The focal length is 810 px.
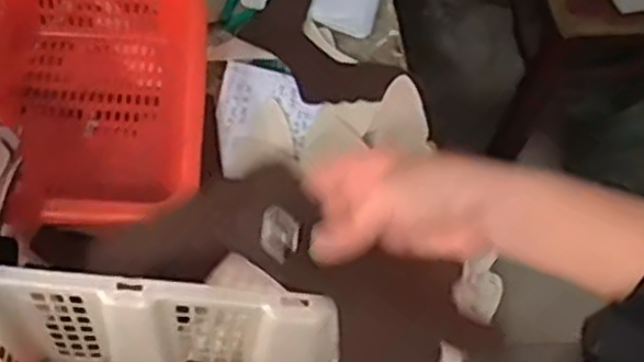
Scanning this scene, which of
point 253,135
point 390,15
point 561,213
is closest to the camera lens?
point 561,213

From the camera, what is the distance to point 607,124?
157.7 centimetres

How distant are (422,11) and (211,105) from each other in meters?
1.095

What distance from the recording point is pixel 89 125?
818 millimetres

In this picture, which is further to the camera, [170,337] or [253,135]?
[253,135]

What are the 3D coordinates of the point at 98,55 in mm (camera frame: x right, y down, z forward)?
(-251, -141, 875)

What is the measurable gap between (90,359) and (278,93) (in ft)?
1.058

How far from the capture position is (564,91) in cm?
153.3

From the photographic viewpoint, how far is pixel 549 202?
0.463 meters

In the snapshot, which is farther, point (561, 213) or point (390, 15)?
point (390, 15)

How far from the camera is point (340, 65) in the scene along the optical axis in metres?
0.872

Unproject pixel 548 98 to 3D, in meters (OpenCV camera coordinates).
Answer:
(0.413, -0.156, 1.554)

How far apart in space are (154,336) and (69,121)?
0.301 meters

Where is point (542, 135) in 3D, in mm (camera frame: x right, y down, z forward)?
(422, -91, 1631)

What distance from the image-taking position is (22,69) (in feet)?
2.790

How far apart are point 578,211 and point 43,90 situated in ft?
1.917

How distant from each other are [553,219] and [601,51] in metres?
1.057

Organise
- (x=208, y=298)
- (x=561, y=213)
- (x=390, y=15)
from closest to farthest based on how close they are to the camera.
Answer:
(x=561, y=213), (x=208, y=298), (x=390, y=15)

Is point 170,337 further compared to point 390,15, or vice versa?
point 390,15

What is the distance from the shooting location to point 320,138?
828mm

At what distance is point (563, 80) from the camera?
4.974 ft

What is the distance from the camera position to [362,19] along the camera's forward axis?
0.920 meters

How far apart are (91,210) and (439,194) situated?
33.4 cm
